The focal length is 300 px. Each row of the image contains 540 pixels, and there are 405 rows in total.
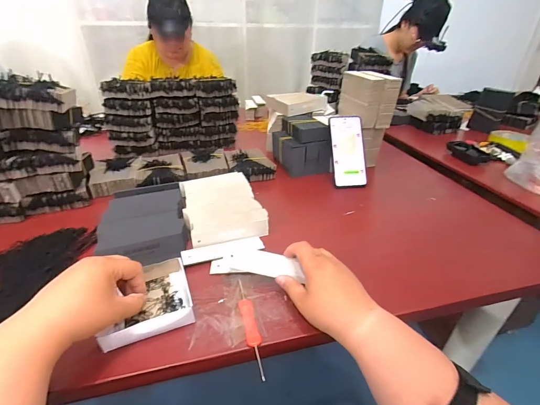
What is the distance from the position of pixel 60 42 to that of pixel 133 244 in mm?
1697

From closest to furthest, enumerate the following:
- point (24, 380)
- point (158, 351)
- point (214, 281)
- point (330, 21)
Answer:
1. point (24, 380)
2. point (158, 351)
3. point (214, 281)
4. point (330, 21)

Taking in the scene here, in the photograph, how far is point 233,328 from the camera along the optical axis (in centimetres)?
35.8

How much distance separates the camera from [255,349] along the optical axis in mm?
332

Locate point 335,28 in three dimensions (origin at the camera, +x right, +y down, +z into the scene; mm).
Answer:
(394, -1050, 1810)

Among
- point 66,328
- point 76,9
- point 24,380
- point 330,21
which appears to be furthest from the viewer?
point 330,21

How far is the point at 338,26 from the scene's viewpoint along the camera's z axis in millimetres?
1800

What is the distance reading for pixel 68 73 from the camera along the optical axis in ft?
5.44

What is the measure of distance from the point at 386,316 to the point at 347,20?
1921 mm

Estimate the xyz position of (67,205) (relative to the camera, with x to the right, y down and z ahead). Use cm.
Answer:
(-39.4, 0.6, 58.3)

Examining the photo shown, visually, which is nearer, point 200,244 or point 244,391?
point 200,244

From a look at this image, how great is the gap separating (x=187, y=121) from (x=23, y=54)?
4.501 ft

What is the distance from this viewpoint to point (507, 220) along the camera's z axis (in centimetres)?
63.3

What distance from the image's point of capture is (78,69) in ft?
5.47

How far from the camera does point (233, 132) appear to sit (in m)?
0.86

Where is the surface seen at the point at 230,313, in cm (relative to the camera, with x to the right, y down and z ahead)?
(-5.0, 14.0, 37.8)

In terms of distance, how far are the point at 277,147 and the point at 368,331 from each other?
0.53 meters

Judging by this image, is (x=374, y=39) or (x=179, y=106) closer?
(x=179, y=106)

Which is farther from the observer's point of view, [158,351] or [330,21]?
[330,21]

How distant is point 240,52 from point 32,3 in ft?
3.37

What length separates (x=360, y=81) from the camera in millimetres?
675

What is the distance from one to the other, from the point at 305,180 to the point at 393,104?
0.851 ft

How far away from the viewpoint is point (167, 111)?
2.536 feet
